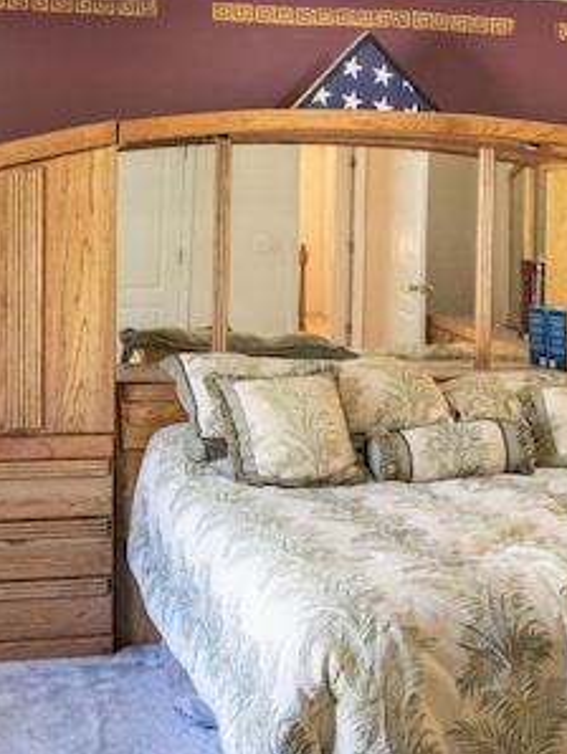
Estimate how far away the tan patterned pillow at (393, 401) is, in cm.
340.0
